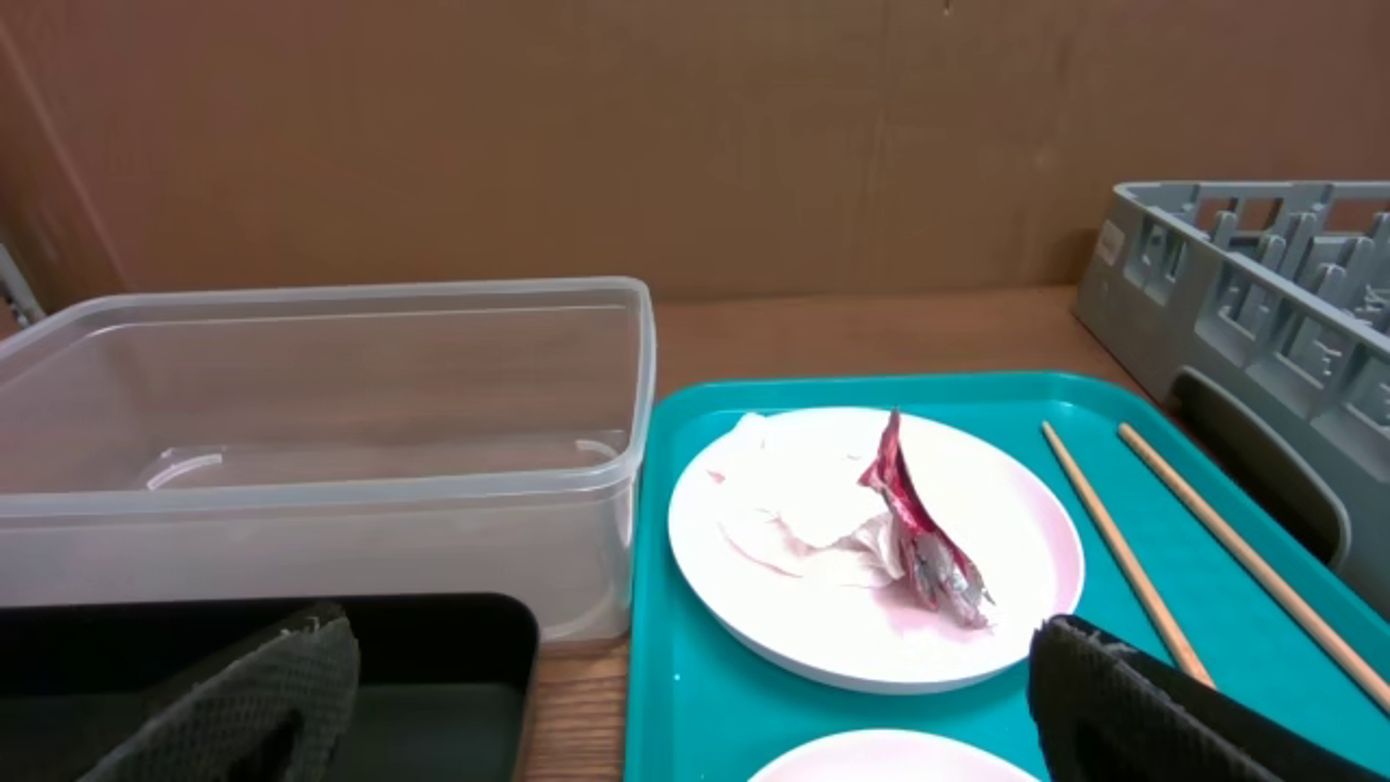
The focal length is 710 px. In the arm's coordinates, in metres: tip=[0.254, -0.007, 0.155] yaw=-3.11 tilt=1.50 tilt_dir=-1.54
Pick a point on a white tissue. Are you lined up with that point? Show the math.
White tissue: at (785, 505)
Where the gripper would land if lowered vertically: below the picture
Offset right in the picture ≈ 0.045 m
Offset up in the picture ≈ 0.222 m
Picture right, in the arm's axes = (cos(yaw), sin(yaw)) = (cos(-3.11), sin(-3.11)) = (-1.000, -0.032)
Picture up, in the arm's axes = (-sin(yaw), cos(yaw)) = (0.032, -1.000)
Move = offset right × picture right + offset up × picture up = 0.045 × (-1.000, -0.032) + 0.222 × (0.032, -1.000) = (-0.038, -0.223) m
New position = tip + move = (0.254, -0.007) + (-0.038, -0.223) = (0.216, -0.230) m
Distance to move = √((-0.038)² + (-0.223)²) = 0.226 m
Lined up (within 0.02 m)? 0.226 ≥ 0.02, so no
